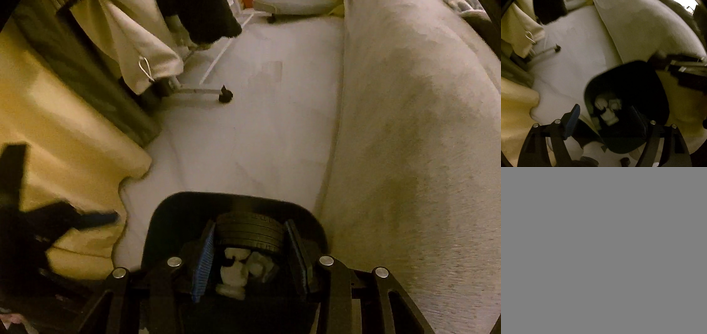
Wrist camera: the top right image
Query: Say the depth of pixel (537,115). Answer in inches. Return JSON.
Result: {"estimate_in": 14.8}
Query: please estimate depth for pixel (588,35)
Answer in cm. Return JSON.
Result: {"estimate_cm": 56.8}
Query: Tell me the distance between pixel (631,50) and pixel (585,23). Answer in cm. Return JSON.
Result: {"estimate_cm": 60.9}
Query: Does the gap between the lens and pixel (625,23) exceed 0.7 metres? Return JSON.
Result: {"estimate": false}
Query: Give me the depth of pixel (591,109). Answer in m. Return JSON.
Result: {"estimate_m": 0.174}
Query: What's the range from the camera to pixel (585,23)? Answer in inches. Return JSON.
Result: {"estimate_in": 24.2}
